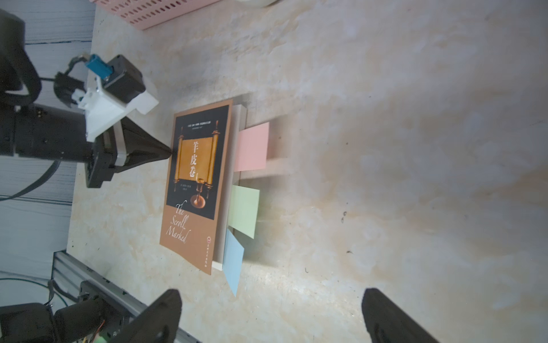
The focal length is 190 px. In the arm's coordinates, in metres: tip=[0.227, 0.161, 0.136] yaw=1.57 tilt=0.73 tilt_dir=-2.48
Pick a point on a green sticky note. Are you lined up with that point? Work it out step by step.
Green sticky note: at (244, 197)
Spot straight below the gripper: (329, 240)
Error right in the image ≈ -0.099 m
Error up in the image ≈ 0.041 m
Image right, in the arm's axes = (cos(yaw), sin(yaw)) = (cos(1.57), sin(1.57)) = (0.001, 1.000)
Image up, in the arm's axes = (-sin(yaw), cos(yaw)) = (-1.000, 0.001)
Move = error right × image right + error up × image up = -0.099 × (0.001, 1.000) + 0.041 × (-1.000, 0.001) = (-0.041, -0.099) m
Goal = tip + move = (0.227, 0.161) + (-0.041, -0.099) = (0.186, 0.062) m
Distance to move = √((-0.041)² + (-0.099)²) = 0.107 m
Lined up (within 0.02 m)? 0.107 ≥ 0.02, so no
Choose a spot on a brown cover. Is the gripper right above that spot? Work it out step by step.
Brown cover: at (197, 166)
Spot straight below the gripper: (329, 240)
Error right in the image ≈ -0.170 m
Error up in the image ≈ 0.080 m
Image right, in the arm's axes = (cos(yaw), sin(yaw)) = (cos(1.57), sin(1.57)) = (0.001, 1.000)
Image up, in the arm's axes = (-sin(yaw), cos(yaw)) = (-1.000, 0.001)
Move = error right × image right + error up × image up = -0.170 × (0.001, 1.000) + 0.080 × (-1.000, 0.001) = (-0.080, -0.170) m
Goal = tip + move = (0.227, 0.161) + (-0.080, -0.170) = (0.147, -0.009) m
Distance to move = √((-0.080)² + (-0.170)²) = 0.188 m
Lined up (within 0.02 m)? 0.188 ≥ 0.02, so no
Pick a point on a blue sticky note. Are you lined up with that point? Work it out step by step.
Blue sticky note: at (233, 259)
Spot straight below the gripper: (329, 240)
Error right in the image ≈ -0.107 m
Error up in the image ≈ -0.027 m
Image right, in the arm's axes = (cos(yaw), sin(yaw)) = (cos(1.57), sin(1.57)) = (0.001, 1.000)
Image up, in the arm's axes = (-sin(yaw), cos(yaw)) = (-1.000, 0.001)
Move = error right × image right + error up × image up = -0.107 × (0.001, 1.000) + (-0.027) × (-1.000, 0.001) = (0.027, -0.107) m
Goal = tip + move = (0.227, 0.161) + (0.027, -0.107) = (0.254, 0.054) m
Distance to move = √(0.027² + (-0.107)²) = 0.110 m
Lined up (within 0.02 m)? 0.110 ≥ 0.02, so no
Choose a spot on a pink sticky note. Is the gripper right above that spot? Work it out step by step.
Pink sticky note: at (252, 145)
Spot straight below the gripper: (329, 240)
Error right in the image ≈ -0.092 m
Error up in the image ≈ 0.102 m
Image right, in the arm's axes = (cos(yaw), sin(yaw)) = (cos(1.57), sin(1.57)) = (0.001, 1.000)
Image up, in the arm's axes = (-sin(yaw), cos(yaw)) = (-1.000, 0.001)
Move = error right × image right + error up × image up = -0.092 × (0.001, 1.000) + 0.102 × (-1.000, 0.001) = (-0.102, -0.092) m
Goal = tip + move = (0.227, 0.161) + (-0.102, -0.092) = (0.125, 0.069) m
Distance to move = √((-0.102)² + (-0.092)²) = 0.137 m
Lined up (within 0.02 m)? 0.137 ≥ 0.02, so no
